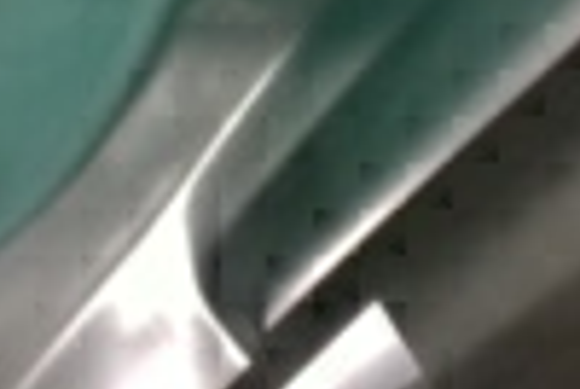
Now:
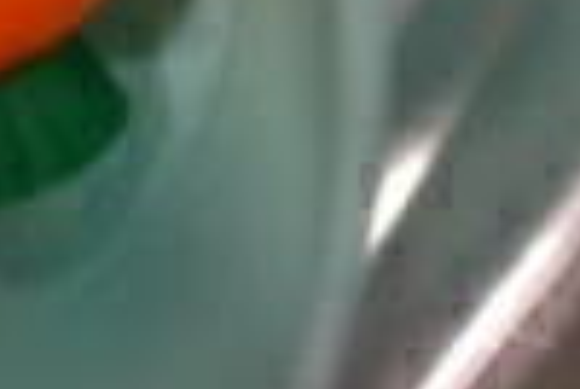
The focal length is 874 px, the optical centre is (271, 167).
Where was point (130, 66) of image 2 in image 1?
out of view
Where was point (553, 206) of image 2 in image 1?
[451, 120]
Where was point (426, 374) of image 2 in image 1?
[314, 251]
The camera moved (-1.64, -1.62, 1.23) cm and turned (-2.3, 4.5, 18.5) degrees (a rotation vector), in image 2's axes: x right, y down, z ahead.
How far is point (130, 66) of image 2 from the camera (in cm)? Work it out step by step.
Same point in image 1: out of view, so can't triangulate
Depth by eye: about 7.8 cm
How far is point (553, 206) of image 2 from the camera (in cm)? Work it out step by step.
Same point in image 1: (451, 120)
Lens distortion: small
Without the rotation = (451, 120) rotated by (2.3, -4.5, -18.5) degrees = (353, 43)
Shift in x = 353 - 553 = -200 px
Pixels from centre = 353 - 271 = 82 px
Depth = (focal length * move right - pixels from centre * move ahead) / shift = (874 * (-1.64) - 82 * 1.23) / (-200) = (-1433.36 - 100.86) / (-200) = -1534.22 / (-200) = 7.7 cm
